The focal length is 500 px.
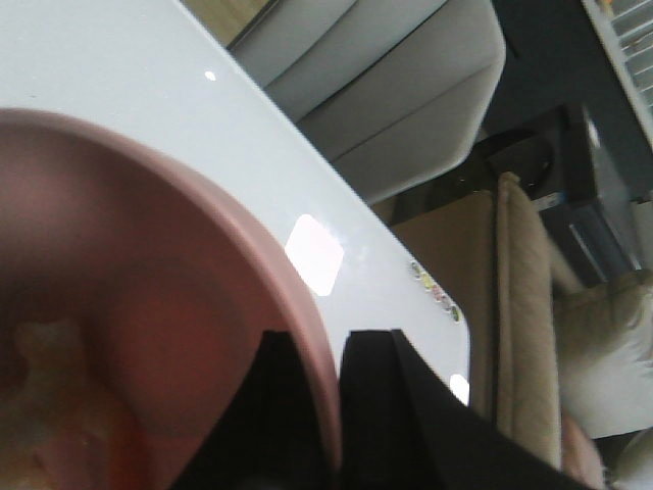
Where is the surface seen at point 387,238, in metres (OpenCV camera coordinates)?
(0.092, 0.007, 0.725)

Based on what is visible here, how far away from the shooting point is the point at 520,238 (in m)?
1.437

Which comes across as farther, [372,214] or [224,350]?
[372,214]

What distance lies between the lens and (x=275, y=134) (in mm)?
613

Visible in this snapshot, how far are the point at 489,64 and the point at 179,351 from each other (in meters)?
0.984

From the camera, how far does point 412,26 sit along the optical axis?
0.980 metres

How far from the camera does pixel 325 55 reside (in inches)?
38.96

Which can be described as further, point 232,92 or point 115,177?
point 232,92

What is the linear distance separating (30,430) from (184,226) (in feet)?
0.254

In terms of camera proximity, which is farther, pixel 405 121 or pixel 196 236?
pixel 405 121

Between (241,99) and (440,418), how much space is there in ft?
1.801

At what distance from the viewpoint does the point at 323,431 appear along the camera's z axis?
0.277 feet

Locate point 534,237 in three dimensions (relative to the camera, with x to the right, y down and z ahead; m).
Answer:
(0.606, 0.012, 1.454)

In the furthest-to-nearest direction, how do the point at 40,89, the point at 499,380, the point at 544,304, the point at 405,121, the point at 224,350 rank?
1. the point at 544,304
2. the point at 499,380
3. the point at 405,121
4. the point at 40,89
5. the point at 224,350

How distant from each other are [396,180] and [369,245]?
1.309ft

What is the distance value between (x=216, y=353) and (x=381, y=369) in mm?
74

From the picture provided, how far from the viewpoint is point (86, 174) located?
5.32 inches

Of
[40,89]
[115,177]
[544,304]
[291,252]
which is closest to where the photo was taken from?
[115,177]

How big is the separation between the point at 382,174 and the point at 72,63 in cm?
71.9

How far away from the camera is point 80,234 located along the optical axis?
151 millimetres

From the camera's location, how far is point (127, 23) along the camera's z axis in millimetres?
495

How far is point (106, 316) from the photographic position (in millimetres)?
164

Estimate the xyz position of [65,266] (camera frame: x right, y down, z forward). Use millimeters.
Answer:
(-79, 10, 156)
